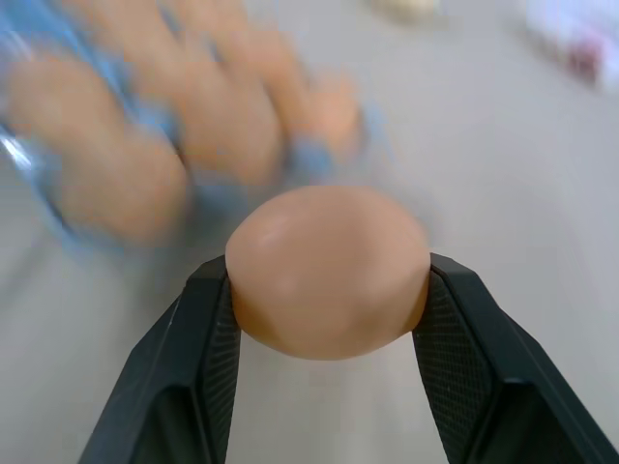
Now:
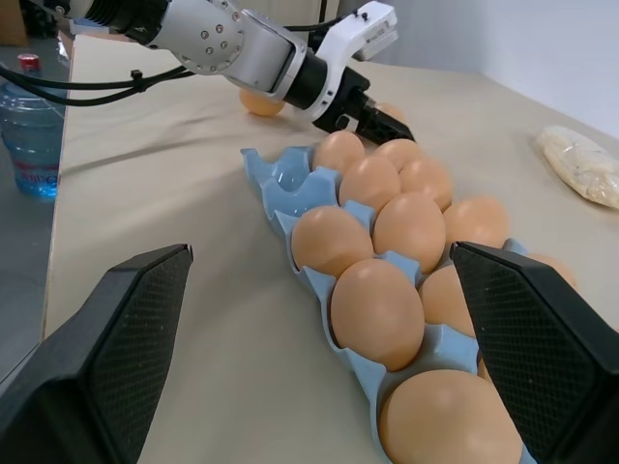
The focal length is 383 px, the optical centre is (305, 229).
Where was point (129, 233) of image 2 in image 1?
out of view
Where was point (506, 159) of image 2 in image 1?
out of view
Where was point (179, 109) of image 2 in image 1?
out of view
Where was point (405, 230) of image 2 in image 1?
[126, 40]
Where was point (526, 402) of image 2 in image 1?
on the gripper
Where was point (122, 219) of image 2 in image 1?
out of view
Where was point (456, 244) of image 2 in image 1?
on the gripper
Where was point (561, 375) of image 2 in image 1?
on the gripper
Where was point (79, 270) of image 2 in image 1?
out of view
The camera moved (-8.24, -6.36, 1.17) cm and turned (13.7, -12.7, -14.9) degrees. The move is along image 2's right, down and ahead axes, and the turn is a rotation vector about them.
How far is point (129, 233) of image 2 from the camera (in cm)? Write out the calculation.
Same point in image 1: out of view, so can't triangulate
Depth ≈ 23.2 cm
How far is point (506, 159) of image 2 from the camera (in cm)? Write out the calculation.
Same point in image 1: out of view, so can't triangulate
Depth ≈ 45.0 cm
